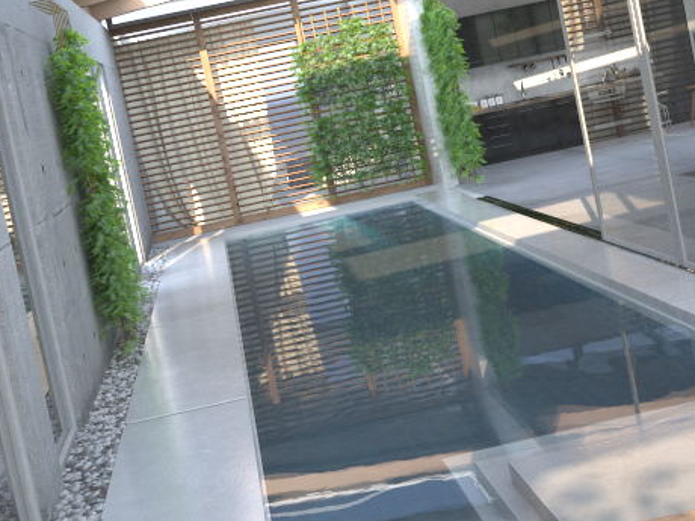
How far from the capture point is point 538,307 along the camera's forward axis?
9300 mm

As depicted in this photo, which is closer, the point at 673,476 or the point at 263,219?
the point at 673,476

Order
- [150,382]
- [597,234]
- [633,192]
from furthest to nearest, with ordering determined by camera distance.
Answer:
[597,234] > [633,192] > [150,382]

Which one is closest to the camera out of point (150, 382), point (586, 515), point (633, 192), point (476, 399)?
point (586, 515)

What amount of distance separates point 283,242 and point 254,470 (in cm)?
1000

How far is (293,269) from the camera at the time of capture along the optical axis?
540 inches

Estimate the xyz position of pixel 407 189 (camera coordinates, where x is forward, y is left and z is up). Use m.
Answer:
(19.39, -0.86, 1.03)

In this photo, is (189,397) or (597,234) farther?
(597,234)

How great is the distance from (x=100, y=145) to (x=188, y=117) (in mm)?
8401

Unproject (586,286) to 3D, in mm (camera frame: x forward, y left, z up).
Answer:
(9706, -1721, -180)

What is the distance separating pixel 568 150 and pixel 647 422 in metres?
14.4

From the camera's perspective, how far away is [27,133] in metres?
8.16

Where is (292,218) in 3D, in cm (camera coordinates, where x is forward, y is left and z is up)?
(1862, 77, 59)

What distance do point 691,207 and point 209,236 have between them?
10417 millimetres

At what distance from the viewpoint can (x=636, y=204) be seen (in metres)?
10.1

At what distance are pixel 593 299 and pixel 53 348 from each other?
12.0 feet

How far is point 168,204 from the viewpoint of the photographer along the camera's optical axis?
19527 millimetres

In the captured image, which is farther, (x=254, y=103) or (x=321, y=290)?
(x=254, y=103)

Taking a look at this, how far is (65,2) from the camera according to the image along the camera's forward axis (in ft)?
41.5

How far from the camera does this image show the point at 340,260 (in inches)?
539

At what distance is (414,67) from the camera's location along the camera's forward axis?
18.7 meters

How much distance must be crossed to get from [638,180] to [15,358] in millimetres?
5295

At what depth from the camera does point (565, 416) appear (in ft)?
21.6
